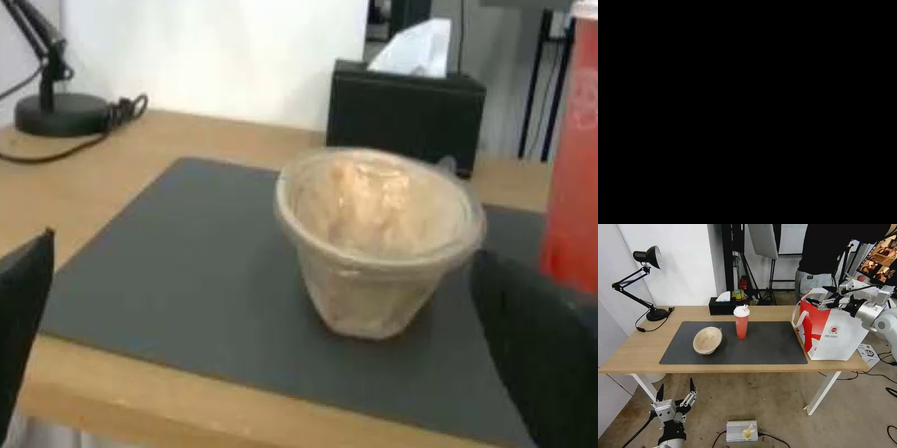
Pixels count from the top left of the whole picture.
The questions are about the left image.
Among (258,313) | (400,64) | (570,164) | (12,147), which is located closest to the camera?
(258,313)

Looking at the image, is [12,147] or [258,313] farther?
[12,147]

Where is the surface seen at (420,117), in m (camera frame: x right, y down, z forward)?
(0.157, -0.105, 0.755)

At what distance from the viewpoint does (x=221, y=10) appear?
0.911 meters

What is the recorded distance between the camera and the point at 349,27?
897mm

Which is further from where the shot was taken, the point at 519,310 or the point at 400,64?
the point at 400,64

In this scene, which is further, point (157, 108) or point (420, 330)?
point (157, 108)

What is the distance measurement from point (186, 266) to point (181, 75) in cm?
55.0

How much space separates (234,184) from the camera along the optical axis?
0.636 m

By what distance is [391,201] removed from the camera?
0.493 metres

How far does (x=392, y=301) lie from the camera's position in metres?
0.362

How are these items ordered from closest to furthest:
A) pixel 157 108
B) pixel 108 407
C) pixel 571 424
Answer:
pixel 571 424 → pixel 108 407 → pixel 157 108

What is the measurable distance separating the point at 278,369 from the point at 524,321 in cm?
25.1

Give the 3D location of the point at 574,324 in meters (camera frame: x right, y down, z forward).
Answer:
(0.047, 0.013, 0.100)

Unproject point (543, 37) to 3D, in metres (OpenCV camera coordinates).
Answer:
(1.140, -0.659, 2.793)

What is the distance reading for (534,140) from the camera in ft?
9.877

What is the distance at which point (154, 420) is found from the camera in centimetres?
30.5

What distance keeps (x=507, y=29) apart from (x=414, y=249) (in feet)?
9.068

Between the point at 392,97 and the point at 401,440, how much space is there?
1.623ft

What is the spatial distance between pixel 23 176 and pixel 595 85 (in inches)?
22.32

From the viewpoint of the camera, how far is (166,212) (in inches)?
21.39

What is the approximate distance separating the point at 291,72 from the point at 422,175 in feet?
1.543

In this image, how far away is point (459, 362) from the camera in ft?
1.263
